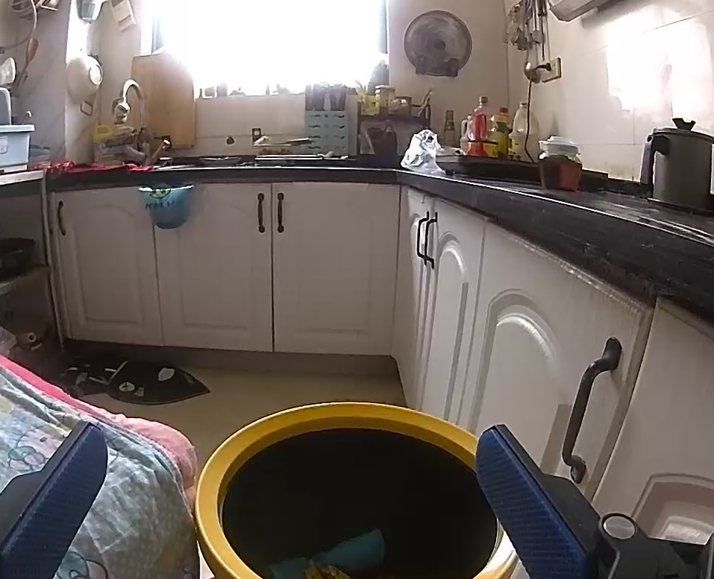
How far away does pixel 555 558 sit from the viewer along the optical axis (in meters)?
0.070

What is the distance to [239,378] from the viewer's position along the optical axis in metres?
1.552

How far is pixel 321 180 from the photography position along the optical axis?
1.414 metres

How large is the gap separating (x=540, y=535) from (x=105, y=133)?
6.978 ft

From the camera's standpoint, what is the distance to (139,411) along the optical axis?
50.55 inches

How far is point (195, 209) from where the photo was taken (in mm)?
1416

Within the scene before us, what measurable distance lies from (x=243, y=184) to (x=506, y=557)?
52.47 inches

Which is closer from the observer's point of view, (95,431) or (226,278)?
(95,431)

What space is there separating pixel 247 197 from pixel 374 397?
76.8 centimetres

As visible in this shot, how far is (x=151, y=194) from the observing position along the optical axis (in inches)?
50.33

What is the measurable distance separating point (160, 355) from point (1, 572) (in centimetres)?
167.3

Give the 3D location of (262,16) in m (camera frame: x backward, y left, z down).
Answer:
(-1.823, 0.396, -1.275)

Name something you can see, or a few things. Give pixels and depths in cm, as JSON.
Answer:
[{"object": "cupboard doors", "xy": [542, 350], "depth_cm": 44.2}, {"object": "tiled floor", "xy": [296, 384], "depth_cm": 154.9}]

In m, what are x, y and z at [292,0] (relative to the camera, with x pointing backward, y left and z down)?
(-1.812, 0.255, -1.352)

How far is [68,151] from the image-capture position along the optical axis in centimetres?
160.6

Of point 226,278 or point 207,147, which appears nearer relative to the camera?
point 226,278

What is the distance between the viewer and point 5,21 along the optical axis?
1245 mm

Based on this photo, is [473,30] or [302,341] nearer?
[302,341]
